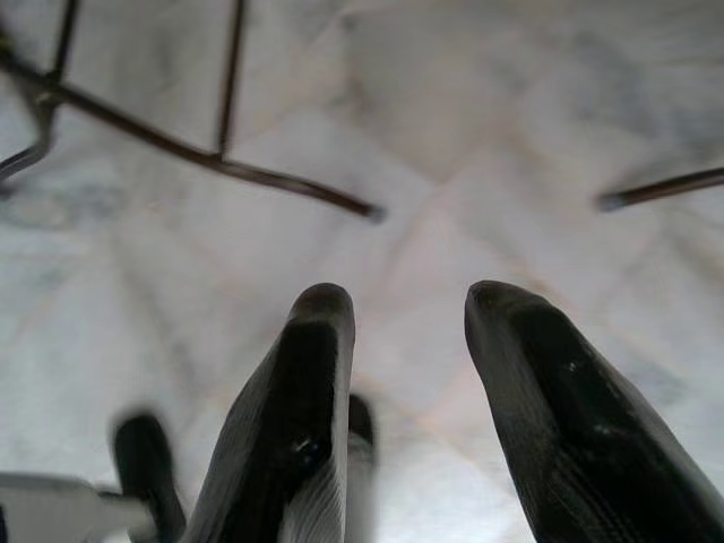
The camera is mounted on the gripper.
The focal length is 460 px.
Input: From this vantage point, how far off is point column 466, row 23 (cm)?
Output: 83.0 cm, roughly.
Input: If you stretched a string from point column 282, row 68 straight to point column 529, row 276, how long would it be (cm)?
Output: Just about 56.5 cm.
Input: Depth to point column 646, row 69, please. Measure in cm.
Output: Point column 646, row 69 sits about 81.1 cm away.
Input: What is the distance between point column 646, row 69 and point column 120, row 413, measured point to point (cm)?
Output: roughly 103.9 cm
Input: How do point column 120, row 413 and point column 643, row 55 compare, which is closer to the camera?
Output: It's point column 120, row 413.
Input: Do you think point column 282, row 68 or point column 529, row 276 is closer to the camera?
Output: That's point column 529, row 276.
